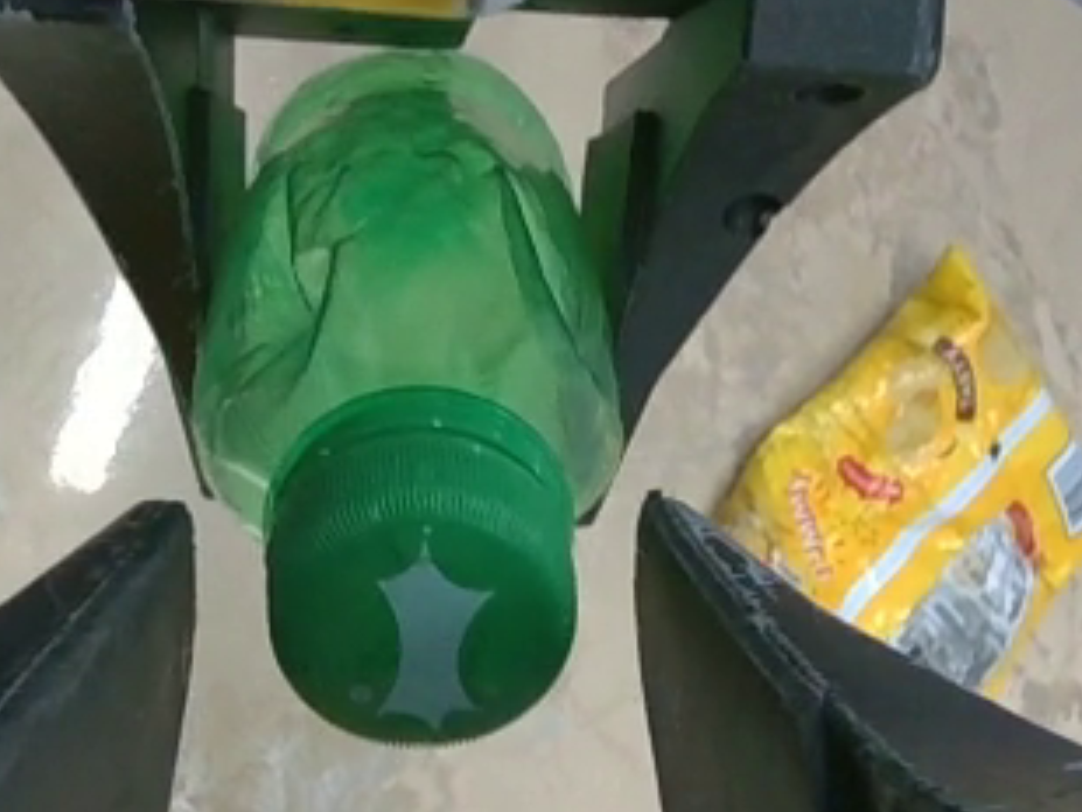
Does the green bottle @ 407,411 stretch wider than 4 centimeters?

yes

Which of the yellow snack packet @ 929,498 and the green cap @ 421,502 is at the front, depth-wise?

the green cap

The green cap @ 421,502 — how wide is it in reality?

about 2.9 centimeters

